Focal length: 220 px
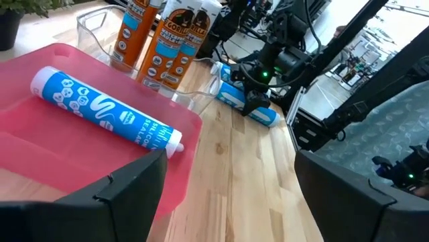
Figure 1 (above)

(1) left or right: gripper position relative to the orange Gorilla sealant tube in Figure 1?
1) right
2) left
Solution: 1
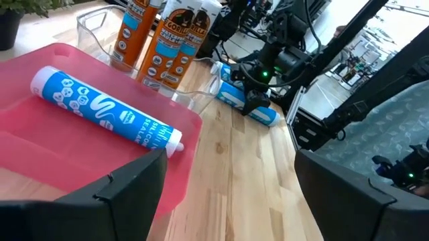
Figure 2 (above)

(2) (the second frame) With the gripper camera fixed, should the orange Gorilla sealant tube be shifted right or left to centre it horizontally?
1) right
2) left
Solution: 1
